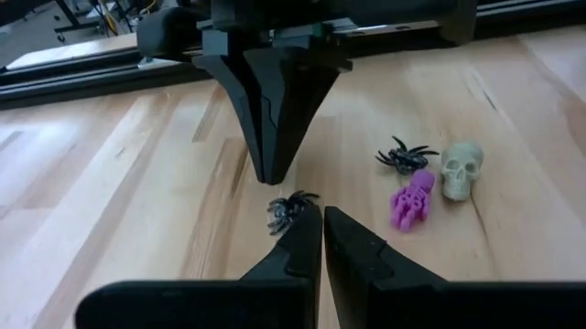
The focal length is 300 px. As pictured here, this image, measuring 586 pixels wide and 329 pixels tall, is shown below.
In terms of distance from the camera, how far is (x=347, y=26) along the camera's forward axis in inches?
5.24

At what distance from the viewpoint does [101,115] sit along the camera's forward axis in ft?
0.949

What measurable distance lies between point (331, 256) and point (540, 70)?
22.1 centimetres

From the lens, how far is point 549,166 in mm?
153

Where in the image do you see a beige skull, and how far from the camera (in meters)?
[461, 168], 0.146 meters

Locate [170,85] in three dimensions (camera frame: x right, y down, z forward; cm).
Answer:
(-12.7, -8.4, 30.1)

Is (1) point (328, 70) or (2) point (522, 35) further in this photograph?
(2) point (522, 35)

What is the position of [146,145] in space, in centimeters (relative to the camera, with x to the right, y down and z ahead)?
(-12.0, -1.7, 23.8)

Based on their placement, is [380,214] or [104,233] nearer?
[380,214]

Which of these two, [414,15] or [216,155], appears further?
[216,155]

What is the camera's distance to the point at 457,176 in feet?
0.480

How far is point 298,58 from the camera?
132 millimetres

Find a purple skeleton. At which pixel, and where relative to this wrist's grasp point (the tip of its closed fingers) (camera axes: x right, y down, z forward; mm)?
(412, 198), offset (47, -4, 36)

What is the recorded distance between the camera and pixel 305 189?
175 millimetres

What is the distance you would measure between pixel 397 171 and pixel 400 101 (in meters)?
0.068

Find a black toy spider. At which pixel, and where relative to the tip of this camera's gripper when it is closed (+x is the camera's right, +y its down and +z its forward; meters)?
[289, 209], offset (-0.013, 0.004, 0.055)

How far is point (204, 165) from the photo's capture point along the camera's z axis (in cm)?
20.8

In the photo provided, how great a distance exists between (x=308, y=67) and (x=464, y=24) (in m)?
0.067

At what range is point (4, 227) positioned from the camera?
8.09 inches

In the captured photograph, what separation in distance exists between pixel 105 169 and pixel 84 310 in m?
0.227
